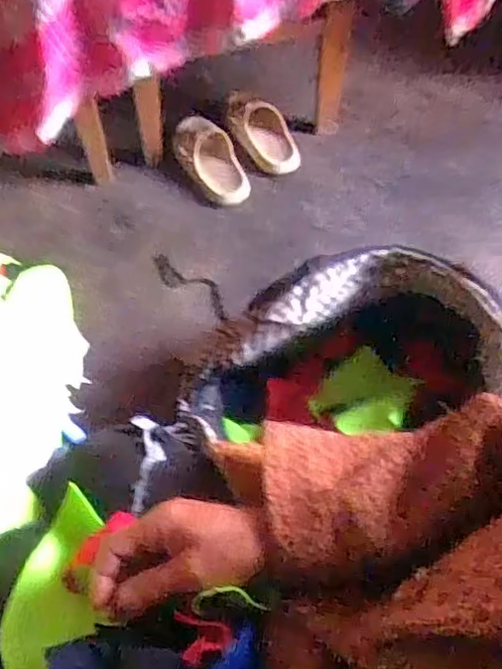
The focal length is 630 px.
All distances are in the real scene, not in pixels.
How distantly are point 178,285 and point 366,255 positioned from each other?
0.362 meters

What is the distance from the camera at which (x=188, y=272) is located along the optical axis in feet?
3.643

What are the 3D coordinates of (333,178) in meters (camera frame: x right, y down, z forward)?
(0.147, -0.281, 1.203)

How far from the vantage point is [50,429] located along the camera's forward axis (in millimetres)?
533

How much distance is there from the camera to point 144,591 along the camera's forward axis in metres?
0.383

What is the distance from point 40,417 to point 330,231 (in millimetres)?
744

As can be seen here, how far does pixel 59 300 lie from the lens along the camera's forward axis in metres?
0.582

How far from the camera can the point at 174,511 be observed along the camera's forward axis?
1.312 ft

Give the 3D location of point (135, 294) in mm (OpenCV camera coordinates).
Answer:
(-203, -66, 1088)

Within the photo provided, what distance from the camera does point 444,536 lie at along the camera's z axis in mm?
373

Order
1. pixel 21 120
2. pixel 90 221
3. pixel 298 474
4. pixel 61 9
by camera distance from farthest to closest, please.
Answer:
pixel 90 221, pixel 21 120, pixel 61 9, pixel 298 474

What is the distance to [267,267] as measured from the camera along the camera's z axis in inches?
44.65

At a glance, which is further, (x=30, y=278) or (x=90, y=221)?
(x=90, y=221)

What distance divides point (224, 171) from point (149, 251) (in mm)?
212

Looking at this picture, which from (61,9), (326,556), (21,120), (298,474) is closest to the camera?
(326,556)

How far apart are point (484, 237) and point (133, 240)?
0.613m

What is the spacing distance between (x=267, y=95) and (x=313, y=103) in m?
0.095

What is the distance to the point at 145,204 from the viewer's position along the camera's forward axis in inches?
45.12

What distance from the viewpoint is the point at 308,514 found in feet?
1.262

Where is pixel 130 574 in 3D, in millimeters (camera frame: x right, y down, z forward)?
(-78, 155, 389)

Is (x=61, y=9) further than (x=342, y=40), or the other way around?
(x=342, y=40)

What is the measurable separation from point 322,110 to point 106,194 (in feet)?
1.478

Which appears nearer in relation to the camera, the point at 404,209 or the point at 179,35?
the point at 179,35
